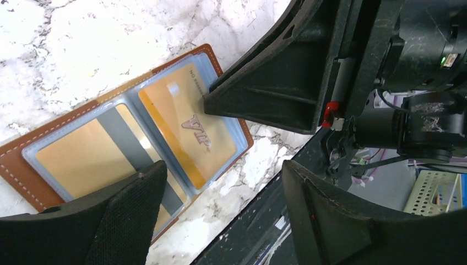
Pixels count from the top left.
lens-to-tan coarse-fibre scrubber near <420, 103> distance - No tan coarse-fibre scrubber visible
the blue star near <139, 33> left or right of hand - Not in frame
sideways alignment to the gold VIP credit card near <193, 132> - Left: 25 millimeters
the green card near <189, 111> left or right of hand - Not in this picture
